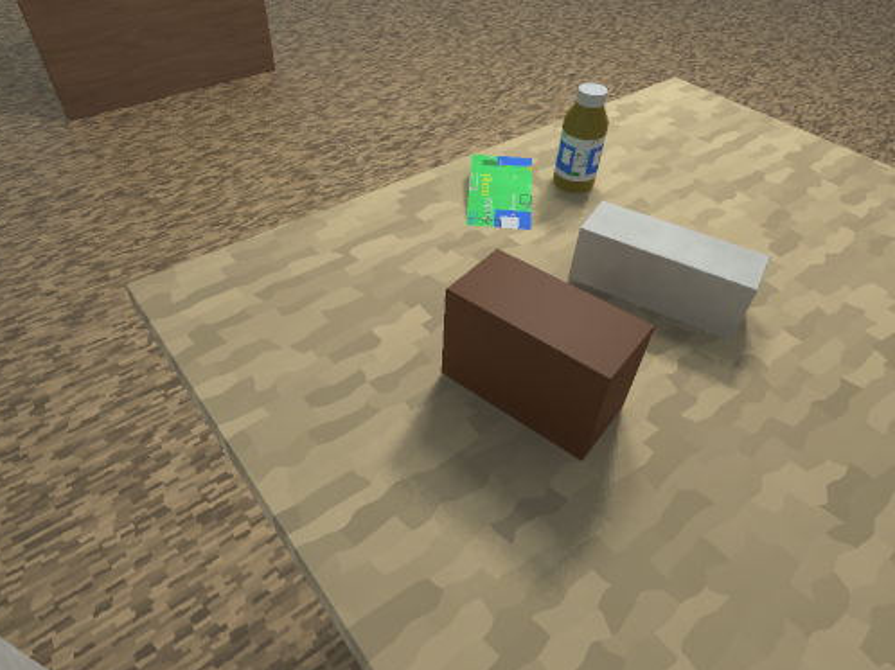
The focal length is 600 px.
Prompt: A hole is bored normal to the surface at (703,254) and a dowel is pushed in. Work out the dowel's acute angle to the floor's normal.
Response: Approx. 0 degrees

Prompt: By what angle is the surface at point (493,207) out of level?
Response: Approx. 13 degrees

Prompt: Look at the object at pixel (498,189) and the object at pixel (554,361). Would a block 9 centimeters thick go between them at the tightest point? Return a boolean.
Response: True

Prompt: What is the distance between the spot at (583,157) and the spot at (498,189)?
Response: Approx. 10 centimeters

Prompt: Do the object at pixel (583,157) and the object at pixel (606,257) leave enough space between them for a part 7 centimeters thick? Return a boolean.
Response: True

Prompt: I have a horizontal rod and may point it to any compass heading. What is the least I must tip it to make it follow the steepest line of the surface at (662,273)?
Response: Approx. 90 degrees

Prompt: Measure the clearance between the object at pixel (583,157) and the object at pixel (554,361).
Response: Approx. 25 centimeters

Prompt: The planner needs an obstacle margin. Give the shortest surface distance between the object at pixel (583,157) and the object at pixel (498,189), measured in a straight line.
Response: Approx. 3 centimeters

